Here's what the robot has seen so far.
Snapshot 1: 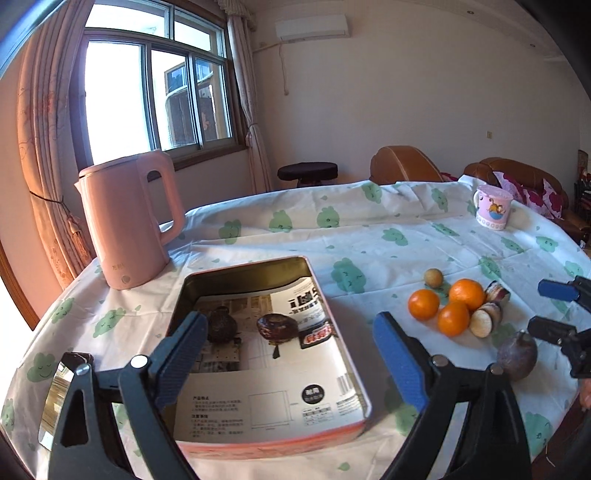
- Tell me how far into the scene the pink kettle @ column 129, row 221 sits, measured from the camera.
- 0.29 meters
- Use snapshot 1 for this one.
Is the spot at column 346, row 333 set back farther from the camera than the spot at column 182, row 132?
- Nope
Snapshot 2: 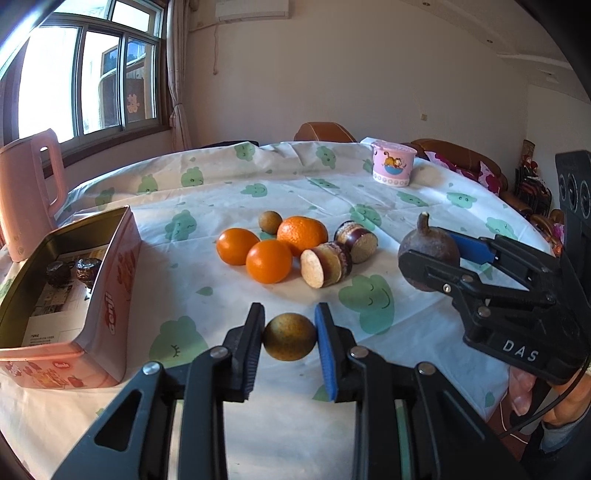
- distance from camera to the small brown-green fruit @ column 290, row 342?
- 0.10 meters
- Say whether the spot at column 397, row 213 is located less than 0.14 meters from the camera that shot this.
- Nope
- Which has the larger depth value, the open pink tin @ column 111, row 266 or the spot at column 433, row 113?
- The spot at column 433, row 113
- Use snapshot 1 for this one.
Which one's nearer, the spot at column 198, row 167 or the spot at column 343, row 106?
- The spot at column 198, row 167
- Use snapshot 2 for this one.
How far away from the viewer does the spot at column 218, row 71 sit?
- 1.78 meters
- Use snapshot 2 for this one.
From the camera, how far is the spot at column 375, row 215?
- 0.29 meters
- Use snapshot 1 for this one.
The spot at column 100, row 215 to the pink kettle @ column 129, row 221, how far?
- 0.05 meters
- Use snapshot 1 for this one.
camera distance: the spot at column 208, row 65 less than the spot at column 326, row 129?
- Yep
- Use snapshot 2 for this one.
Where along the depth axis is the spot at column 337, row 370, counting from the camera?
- 0.07 meters
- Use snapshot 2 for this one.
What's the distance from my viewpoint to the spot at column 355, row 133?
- 2.24 meters
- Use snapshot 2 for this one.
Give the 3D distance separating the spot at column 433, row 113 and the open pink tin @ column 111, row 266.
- 3.24 meters
